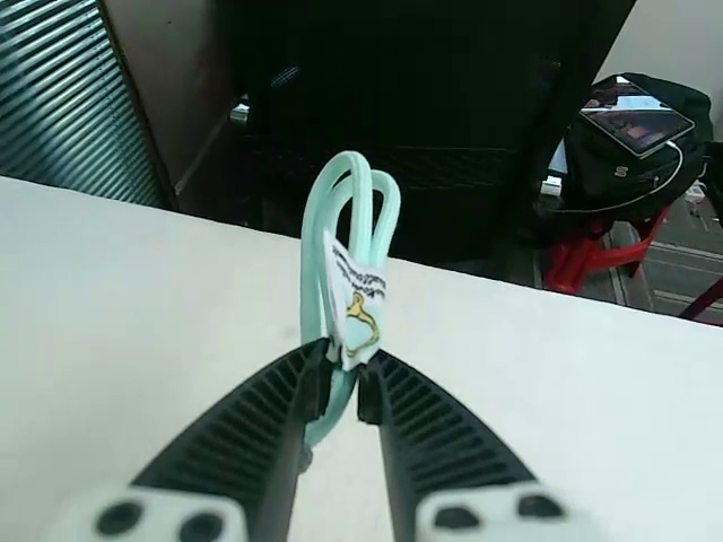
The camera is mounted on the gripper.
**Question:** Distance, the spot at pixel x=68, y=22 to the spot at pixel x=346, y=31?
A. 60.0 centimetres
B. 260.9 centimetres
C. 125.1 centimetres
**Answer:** A. 60.0 centimetres

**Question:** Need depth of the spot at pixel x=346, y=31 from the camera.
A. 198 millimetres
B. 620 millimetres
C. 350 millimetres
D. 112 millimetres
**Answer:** B. 620 millimetres

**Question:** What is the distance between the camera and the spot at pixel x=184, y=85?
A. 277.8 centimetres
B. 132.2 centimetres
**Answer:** B. 132.2 centimetres

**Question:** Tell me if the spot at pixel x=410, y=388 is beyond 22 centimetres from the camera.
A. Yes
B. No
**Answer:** B. No

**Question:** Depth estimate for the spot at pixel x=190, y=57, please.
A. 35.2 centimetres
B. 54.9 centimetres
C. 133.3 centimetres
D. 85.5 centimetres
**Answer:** C. 133.3 centimetres

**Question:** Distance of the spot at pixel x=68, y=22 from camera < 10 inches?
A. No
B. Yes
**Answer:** A. No

